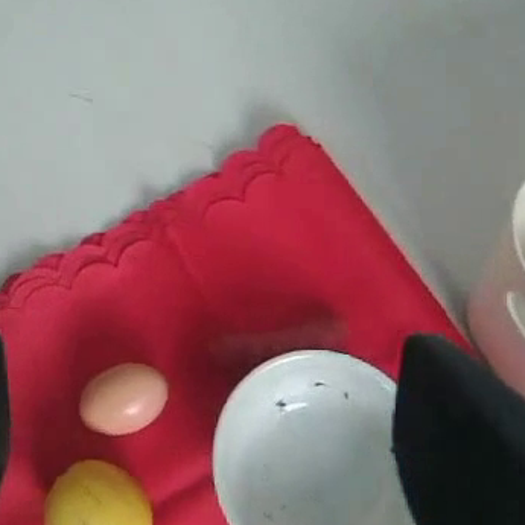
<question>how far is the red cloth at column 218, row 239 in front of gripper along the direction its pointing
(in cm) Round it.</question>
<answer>41 cm</answer>
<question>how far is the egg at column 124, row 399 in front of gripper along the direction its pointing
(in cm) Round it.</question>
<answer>30 cm</answer>
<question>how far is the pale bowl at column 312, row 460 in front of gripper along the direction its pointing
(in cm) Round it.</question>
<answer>29 cm</answer>
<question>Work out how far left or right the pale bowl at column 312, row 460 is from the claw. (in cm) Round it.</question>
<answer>right: 7 cm</answer>
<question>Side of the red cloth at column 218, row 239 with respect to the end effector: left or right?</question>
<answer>right</answer>
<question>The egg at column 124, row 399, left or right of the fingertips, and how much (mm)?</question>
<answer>left: 45 mm</answer>
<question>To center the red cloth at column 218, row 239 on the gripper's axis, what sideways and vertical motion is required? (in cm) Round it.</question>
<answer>right: 2 cm, down: 17 cm</answer>
